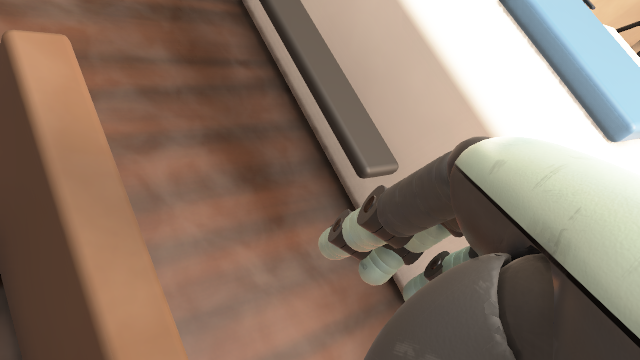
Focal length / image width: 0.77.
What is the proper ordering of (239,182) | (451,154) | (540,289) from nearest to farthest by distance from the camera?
(540,289) < (451,154) < (239,182)

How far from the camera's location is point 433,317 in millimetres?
77

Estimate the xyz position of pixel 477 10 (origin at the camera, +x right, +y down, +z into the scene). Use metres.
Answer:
(0.151, -0.162, 0.478)

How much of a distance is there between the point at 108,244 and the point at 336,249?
9.1 centimetres

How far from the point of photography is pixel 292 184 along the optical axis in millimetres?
469

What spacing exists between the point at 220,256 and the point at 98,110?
15.1 centimetres

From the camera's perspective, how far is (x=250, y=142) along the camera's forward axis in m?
0.469

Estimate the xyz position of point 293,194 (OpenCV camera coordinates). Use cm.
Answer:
(-2.5, 1.3, 46.2)

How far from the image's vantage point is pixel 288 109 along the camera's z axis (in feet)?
1.735

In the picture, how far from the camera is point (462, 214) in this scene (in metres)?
0.104

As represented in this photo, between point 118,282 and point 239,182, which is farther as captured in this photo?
point 239,182

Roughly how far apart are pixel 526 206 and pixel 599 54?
54.6 centimetres

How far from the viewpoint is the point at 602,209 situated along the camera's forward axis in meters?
0.071

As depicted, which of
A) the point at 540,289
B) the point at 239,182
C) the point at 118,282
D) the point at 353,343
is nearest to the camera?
the point at 540,289

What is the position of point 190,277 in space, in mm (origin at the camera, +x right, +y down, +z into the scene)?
(-93, 70, 358)

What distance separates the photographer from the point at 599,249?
6.5cm

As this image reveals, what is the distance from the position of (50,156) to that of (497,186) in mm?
185

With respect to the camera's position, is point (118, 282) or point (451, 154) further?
point (118, 282)

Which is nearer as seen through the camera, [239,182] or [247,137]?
[239,182]

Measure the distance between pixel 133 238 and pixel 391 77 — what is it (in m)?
0.292

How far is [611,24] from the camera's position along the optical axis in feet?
8.625

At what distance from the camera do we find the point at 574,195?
0.253 ft

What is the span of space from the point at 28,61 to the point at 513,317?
0.235 metres
